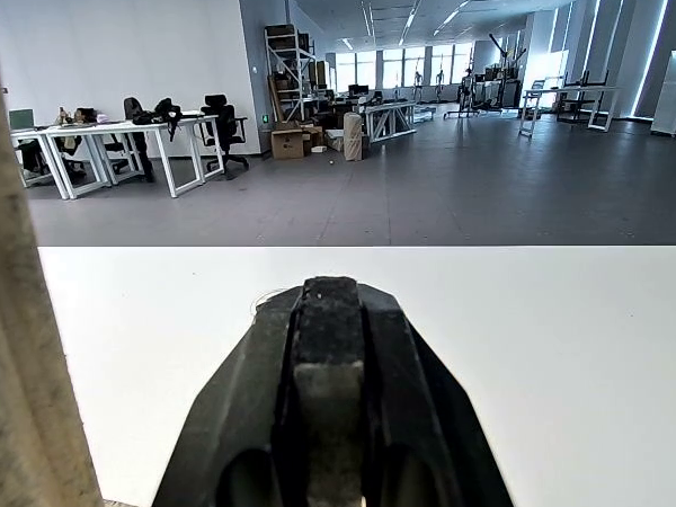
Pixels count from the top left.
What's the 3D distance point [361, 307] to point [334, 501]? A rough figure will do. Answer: 42 mm.
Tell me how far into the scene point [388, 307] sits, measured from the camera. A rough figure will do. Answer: 75 mm.
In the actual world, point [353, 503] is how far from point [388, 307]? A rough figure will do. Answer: 42 mm.
